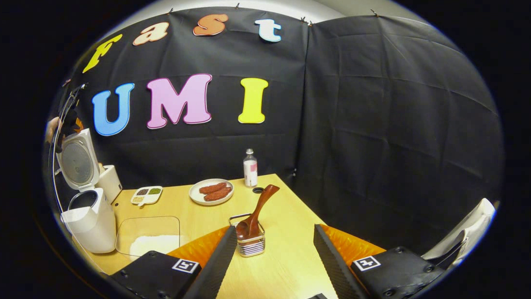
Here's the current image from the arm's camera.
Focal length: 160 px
Prompt: Checking: how far is the point at (367, 158) from my camera right now, in millimeters?
Response: 713 millimeters.

Prompt: how far apart the point at (170, 245) and the wooden spoon located at (259, 208)
(in millimeters)
Response: 318 millimeters.

Prompt: Which one is farther, camera-wise: the wooden spoon located at (259, 208) or the bottle located at (250, 168)?
Response: The bottle.

Prompt: Do you think the point at (187, 149) or the point at (170, 245) is closer to the camera?
Response: The point at (170, 245).

